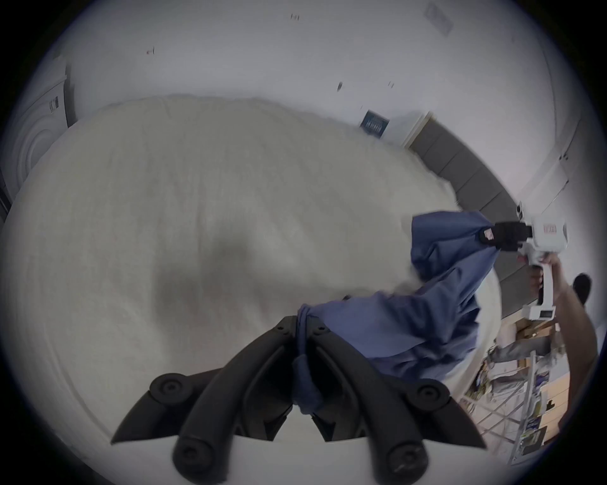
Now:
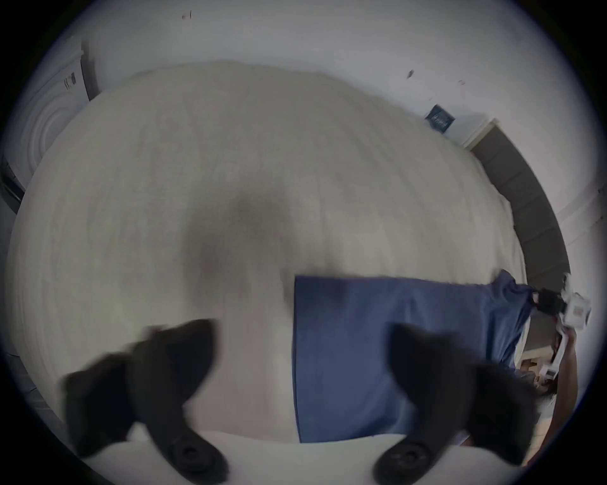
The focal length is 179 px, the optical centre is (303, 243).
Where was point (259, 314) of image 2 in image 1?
[166, 245]
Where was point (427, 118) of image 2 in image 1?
[361, 126]
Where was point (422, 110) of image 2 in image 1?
[355, 119]
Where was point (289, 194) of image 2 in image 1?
[199, 182]
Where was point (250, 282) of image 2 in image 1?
[165, 228]
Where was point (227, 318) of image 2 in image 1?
[147, 249]
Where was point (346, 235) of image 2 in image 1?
[234, 201]
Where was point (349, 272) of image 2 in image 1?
[232, 222]
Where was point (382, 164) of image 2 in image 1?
[282, 160]
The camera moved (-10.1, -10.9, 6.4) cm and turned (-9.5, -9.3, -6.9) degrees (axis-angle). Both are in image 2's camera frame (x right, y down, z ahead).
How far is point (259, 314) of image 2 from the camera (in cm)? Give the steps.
In image 1: (166, 245)
Lens distortion: too large to triangulate
Estimated depth ≈ 14.3 cm
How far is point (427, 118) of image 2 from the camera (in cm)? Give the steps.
In image 1: (361, 126)
Lens distortion: too large to triangulate
Estimated depth ≈ 64.7 cm
